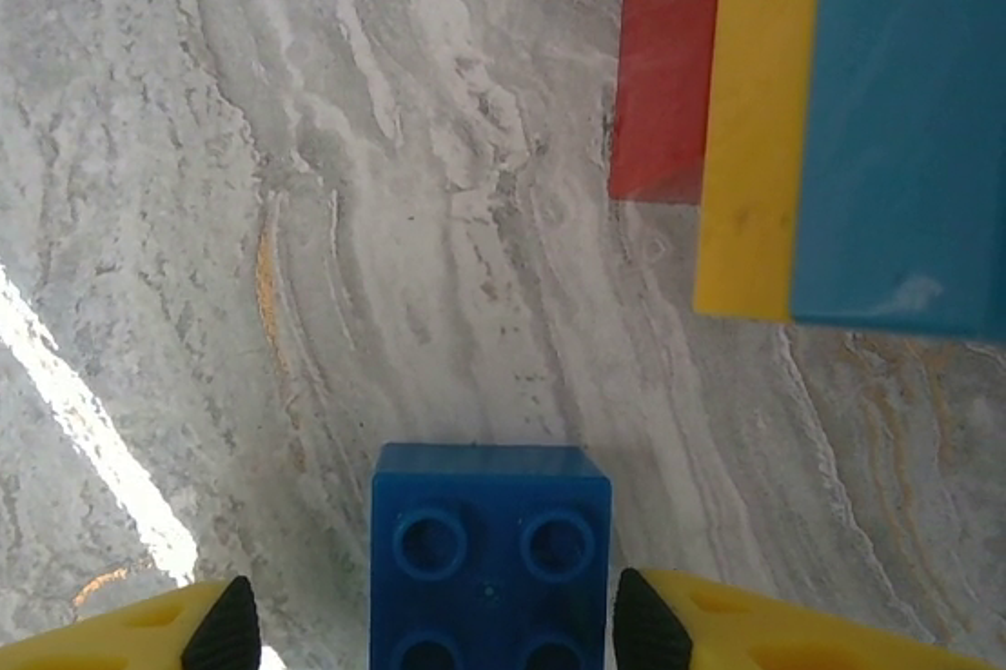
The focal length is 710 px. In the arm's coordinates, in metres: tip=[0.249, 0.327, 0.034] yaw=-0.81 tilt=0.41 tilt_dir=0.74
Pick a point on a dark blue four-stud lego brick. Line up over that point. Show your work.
Dark blue four-stud lego brick: pixel (489, 576)
Where the gripper would land: (435, 606)
Gap right in the image ≈ 0.007 m
Gap up in the image ≈ 0.004 m
Image right, in the arm's axes = (cos(yaw), sin(yaw)) = (cos(-0.81), sin(-0.81)) = (0.689, -0.724)
Image up, in the arm's axes = (-sin(yaw), cos(yaw)) = (0.724, 0.689)
Move = gap right * image right + gap up * image up = 0.007 * (0.689, -0.724) + 0.004 * (0.724, 0.689) = (0.008, -0.002) m
New position = tip + move = (0.249, 0.327) + (0.008, -0.002) = (0.257, 0.325) m
Length of the move = sqrt(0.008^2 + (-0.002)^2) = 0.008 m
Already lined up (within 0.02 m)? 0.008 < 0.02, so yes
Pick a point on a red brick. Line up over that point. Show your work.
Red brick: pixel (661, 66)
Where the gripper would land: (435, 606)
Gap right in the image ≈ 0.029 m
Gap up in the image ≈ 0.068 m
Image right, in the arm's axes = (cos(yaw), sin(yaw)) = (cos(-0.81), sin(-0.81)) = (0.689, -0.724)
Image up, in the arm's axes = (-sin(yaw), cos(yaw)) = (0.724, 0.689)
Move = gap right * image right + gap up * image up = 0.029 * (0.689, -0.724) + 0.068 * (0.724, 0.689) = (0.069, 0.026) m
New position = tip + move = (0.249, 0.327) + (0.069, 0.026) = (0.318, 0.353) m
Length of the move = sqrt(0.069^2 + 0.026^2) = 0.074 m
Already lined up (within 0.02 m)? 0.074 >= 0.02, so no
